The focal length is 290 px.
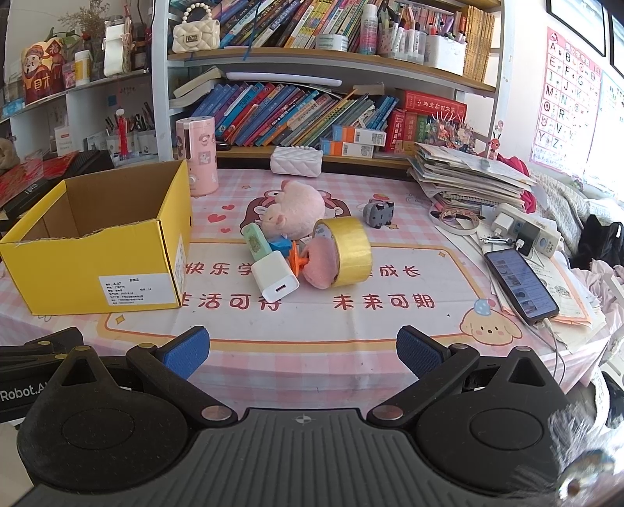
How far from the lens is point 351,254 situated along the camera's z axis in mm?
322

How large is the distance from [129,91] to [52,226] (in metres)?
0.82

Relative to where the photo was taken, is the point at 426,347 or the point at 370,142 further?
the point at 370,142

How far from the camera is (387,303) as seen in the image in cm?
34.8

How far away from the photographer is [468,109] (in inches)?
32.48

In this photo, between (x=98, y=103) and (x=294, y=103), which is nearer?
(x=294, y=103)

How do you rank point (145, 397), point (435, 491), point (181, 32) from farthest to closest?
point (181, 32), point (145, 397), point (435, 491)

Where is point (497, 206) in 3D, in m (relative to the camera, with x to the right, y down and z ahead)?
(0.432, -0.117, 0.534)

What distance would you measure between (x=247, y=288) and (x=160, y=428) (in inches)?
12.26

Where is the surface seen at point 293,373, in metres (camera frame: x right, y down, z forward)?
(-0.008, 0.108, 0.261)

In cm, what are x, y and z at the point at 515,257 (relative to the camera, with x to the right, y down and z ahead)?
(36.8, -0.3, 40.5)

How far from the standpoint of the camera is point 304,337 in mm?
298

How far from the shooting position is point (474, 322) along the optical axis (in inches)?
12.62

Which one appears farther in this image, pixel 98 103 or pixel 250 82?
pixel 98 103

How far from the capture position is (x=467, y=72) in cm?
60.0

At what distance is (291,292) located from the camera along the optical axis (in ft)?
1.17

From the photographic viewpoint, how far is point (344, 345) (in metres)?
0.29

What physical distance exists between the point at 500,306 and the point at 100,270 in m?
0.51

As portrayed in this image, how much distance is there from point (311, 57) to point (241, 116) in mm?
258

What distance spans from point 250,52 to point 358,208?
470 mm

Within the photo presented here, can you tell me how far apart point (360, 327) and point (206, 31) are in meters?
0.74

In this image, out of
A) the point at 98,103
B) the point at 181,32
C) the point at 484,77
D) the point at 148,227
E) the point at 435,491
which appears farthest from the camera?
the point at 98,103

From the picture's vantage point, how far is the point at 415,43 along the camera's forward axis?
537 mm
